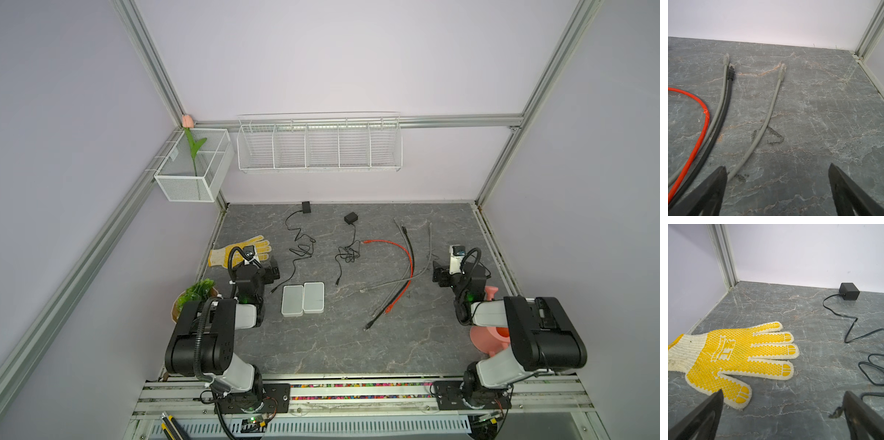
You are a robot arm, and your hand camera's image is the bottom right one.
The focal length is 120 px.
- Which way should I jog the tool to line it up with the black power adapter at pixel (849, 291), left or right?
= right
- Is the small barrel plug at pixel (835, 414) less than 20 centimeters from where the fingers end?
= yep
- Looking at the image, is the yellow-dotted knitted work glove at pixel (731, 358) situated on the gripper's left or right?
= left
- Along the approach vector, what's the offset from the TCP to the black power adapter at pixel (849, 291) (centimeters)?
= 27
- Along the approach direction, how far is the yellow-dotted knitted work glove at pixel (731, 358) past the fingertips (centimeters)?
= 11
